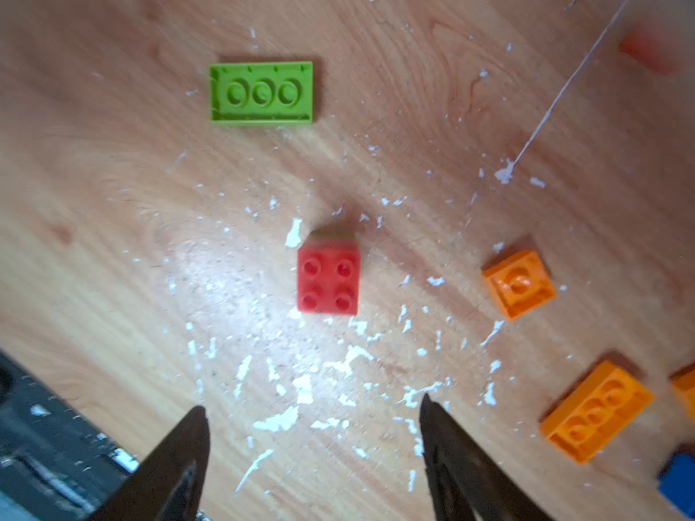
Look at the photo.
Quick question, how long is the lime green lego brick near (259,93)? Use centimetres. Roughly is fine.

6 cm.

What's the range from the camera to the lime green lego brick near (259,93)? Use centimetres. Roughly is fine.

18 cm.

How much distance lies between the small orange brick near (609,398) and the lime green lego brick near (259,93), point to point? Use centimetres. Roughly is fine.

30 cm.

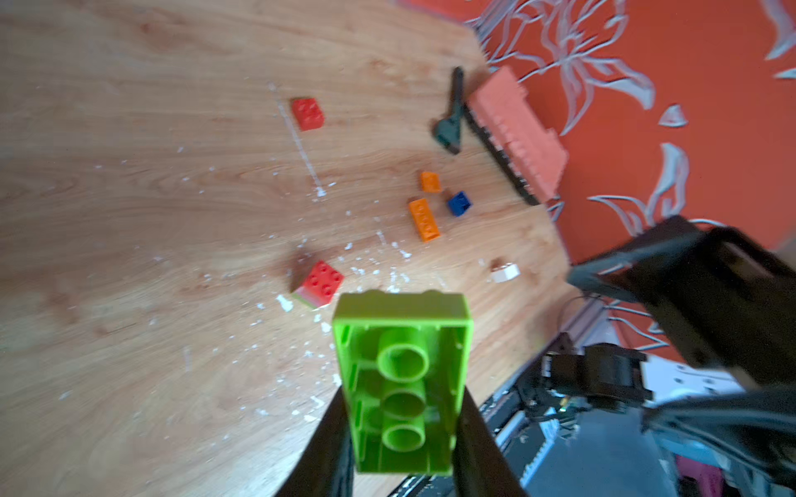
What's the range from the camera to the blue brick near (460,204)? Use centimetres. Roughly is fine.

49 cm.

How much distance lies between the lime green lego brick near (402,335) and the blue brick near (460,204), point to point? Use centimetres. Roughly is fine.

44 cm.

